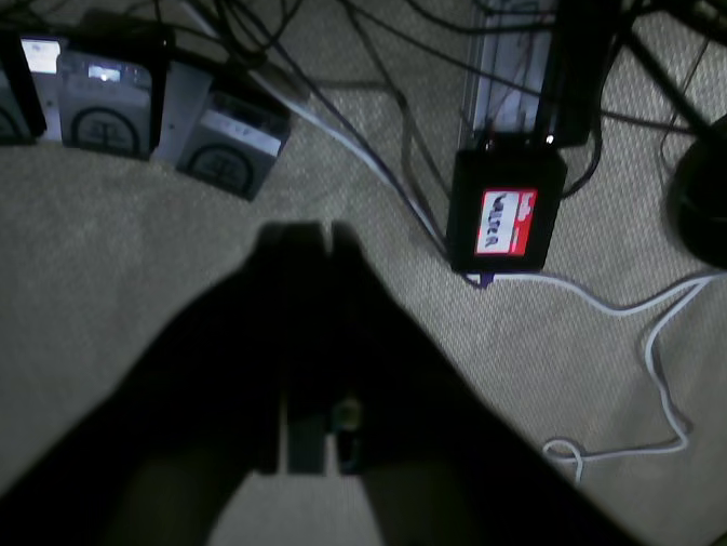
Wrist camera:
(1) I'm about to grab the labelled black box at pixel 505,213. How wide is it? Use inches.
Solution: 4.0in
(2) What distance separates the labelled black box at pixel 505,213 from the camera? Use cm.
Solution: 57.6cm
